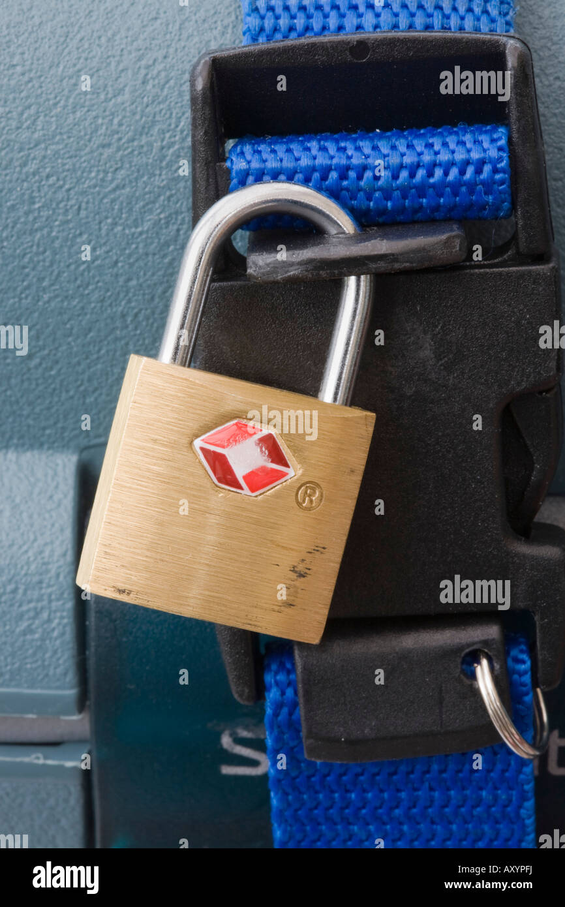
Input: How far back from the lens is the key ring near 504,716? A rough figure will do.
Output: 0.16 m.
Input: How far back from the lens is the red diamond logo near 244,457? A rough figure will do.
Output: 0.15 m.
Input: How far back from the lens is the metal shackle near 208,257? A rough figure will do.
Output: 0.15 m.
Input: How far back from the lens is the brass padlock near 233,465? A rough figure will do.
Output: 0.15 m.
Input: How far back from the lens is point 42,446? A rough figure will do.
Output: 0.18 m.
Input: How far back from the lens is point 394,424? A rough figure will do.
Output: 0.16 m.
